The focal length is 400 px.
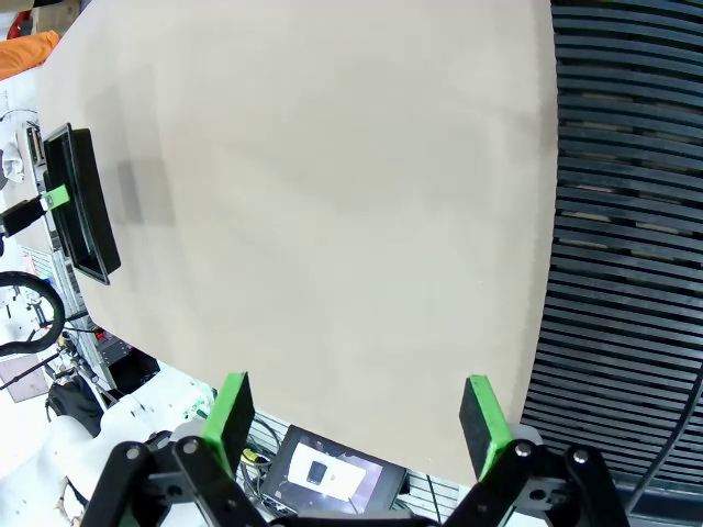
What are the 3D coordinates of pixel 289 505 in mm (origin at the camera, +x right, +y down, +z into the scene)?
(-110, 408, 601)

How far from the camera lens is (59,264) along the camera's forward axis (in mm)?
1422

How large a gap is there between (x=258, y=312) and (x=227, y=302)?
0.164ft

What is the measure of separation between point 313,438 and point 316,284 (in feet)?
1.444

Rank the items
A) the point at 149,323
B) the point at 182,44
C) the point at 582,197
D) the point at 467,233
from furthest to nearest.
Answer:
the point at 149,323
the point at 182,44
the point at 467,233
the point at 582,197

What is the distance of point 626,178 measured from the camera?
0.533 feet

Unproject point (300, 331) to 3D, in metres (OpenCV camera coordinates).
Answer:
(-0.050, 0.055, 0.371)

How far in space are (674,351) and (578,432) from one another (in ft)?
0.294

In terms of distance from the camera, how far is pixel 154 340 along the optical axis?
59.2 centimetres

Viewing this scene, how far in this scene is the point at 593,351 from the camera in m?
0.202

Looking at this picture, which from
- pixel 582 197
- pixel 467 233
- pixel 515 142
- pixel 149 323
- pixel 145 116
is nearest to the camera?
pixel 582 197

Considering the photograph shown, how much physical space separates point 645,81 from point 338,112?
0.649 feet

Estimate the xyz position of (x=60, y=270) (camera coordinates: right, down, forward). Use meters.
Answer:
(-1.316, -0.013, 1.430)

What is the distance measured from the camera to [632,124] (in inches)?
5.87

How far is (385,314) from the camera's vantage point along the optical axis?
30.8 cm

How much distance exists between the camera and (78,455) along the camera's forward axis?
0.606 m

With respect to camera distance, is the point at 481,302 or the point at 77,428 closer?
the point at 481,302

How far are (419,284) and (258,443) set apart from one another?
0.731m

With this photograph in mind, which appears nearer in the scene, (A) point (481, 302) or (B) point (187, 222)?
(A) point (481, 302)

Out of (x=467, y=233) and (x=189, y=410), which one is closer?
(x=467, y=233)

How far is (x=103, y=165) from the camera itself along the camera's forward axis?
0.483m

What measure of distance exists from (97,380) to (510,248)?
2082 millimetres

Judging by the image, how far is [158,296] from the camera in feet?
1.700
